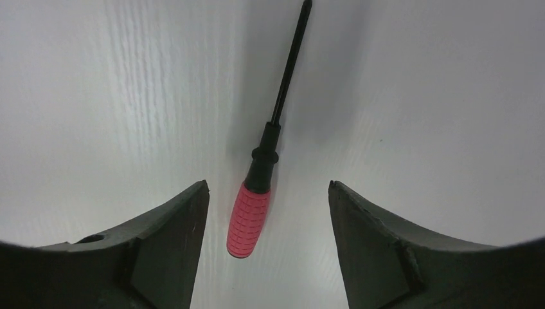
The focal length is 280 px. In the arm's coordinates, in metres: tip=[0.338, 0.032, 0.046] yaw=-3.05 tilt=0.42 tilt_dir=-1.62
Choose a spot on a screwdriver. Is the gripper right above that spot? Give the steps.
Screwdriver: pixel (249, 214)
Where the gripper would land: (266, 165)
Error right in the picture ≈ -0.011 m
Error up in the picture ≈ -0.033 m
Picture right, in the arm's axes = (cos(yaw), sin(yaw)) = (cos(-3.05), sin(-3.05)) = (-0.996, -0.091)
Picture up, in the arm's axes = (-sin(yaw), cos(yaw)) = (0.091, -0.996)
Move = error right * picture right + error up * picture up = -0.011 * (-0.996, -0.091) + (-0.033) * (0.091, -0.996) = (0.008, 0.034) m
Goal = tip + move = (0.338, 0.032) + (0.008, 0.034) = (0.346, 0.066) m
Length of the move = sqrt(0.008^2 + 0.034^2) = 0.035 m
Lined up (within 0.02 m)? 0.035 >= 0.02, so no
